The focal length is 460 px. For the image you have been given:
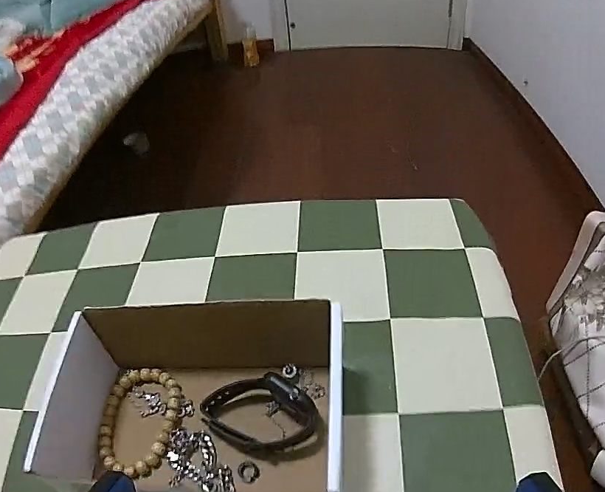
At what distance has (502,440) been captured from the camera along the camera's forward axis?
264 millimetres

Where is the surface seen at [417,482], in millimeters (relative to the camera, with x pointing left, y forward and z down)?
(-73, 251, 146)

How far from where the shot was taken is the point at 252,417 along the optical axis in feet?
0.970

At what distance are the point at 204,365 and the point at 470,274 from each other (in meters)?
0.236

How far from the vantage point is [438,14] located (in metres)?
2.041

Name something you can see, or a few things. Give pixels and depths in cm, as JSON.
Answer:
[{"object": "green-and-cream checked table", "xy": [431, 301], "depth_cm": 35.9}, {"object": "box", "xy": [337, 390], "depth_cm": 22.7}]

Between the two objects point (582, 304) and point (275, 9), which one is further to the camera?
point (275, 9)

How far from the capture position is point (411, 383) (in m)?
0.305

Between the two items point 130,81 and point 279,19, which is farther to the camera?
point 279,19

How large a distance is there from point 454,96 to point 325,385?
170.0cm

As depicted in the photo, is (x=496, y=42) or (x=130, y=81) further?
(x=496, y=42)

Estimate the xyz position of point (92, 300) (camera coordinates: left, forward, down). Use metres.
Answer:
(0.199, 0.397, 0.043)

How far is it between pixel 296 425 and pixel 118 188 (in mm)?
1295

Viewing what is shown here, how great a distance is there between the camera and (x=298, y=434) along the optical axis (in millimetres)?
266

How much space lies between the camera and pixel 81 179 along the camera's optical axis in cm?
148.1

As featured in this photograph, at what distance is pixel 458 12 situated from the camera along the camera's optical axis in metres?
2.017

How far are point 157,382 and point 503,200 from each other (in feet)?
3.717

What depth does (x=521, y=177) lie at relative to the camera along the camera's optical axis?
128.0cm
